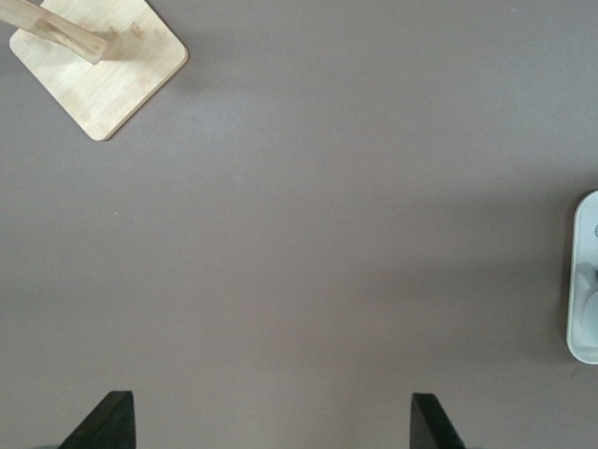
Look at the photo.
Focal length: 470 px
Identify whichever of the tray at pixel column 590, row 289 and the surface at column 30, row 12 lies farther from the camera. Answer: The tray at pixel column 590, row 289 is the more distant one.
Length of the straight line joining the tray at pixel column 590, row 289 and the surface at column 167, row 380? Give it in cm. No need to be exact. Answer: Close to 56 centimetres.
Estimate depth: the surface at column 167, row 380. Give it in cm. No need to be exact. Answer: I'd say 63 centimetres.
what is distance between the surface at column 597, row 364 and the surface at column 340, row 28
Give it in cm. No need to be exact. Answer: The distance is about 53 centimetres.
